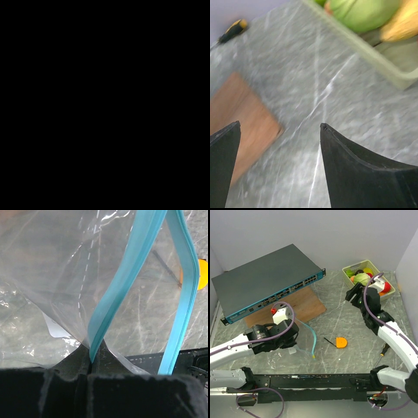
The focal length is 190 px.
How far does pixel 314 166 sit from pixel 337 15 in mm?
259

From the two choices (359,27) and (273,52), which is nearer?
(359,27)

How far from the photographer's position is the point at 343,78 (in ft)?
1.24

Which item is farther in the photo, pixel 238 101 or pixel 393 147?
pixel 238 101

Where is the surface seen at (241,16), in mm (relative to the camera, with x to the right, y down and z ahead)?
(-201, -244, 495)

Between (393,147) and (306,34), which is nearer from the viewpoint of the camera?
(393,147)

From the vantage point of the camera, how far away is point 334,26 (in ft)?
1.04

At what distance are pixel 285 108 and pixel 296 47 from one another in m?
0.15

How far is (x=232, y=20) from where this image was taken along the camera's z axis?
500 millimetres

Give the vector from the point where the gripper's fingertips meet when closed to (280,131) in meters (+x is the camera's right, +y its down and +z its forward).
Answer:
(-0.041, 0.038, 0.234)

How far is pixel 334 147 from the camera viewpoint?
10.4cm

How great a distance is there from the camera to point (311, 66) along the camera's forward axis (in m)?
0.41

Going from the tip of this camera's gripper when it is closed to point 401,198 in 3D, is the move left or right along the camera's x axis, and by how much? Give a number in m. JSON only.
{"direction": "right", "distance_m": 0.051}

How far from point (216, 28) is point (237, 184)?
1.420 feet

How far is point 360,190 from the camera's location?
0.232 feet

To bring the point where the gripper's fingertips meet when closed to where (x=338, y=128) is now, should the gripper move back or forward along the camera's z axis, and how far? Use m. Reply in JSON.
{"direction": "forward", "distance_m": 0.208}

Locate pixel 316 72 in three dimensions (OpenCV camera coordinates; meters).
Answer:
(0.003, -0.067, 0.399)

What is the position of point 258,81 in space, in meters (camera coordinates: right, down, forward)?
(-0.135, -0.055, 0.445)

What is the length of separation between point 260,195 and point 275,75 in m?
0.26

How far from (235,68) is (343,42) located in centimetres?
28.8

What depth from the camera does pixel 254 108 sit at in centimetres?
41.6

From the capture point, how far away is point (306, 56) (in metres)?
0.42

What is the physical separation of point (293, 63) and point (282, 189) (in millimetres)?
265

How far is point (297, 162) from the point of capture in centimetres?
36.2

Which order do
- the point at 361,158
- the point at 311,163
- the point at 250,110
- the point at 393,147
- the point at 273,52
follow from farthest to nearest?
1. the point at 273,52
2. the point at 250,110
3. the point at 311,163
4. the point at 393,147
5. the point at 361,158

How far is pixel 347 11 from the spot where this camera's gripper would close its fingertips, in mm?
213

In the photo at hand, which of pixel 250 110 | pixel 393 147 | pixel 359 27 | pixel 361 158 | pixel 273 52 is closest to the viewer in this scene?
pixel 361 158
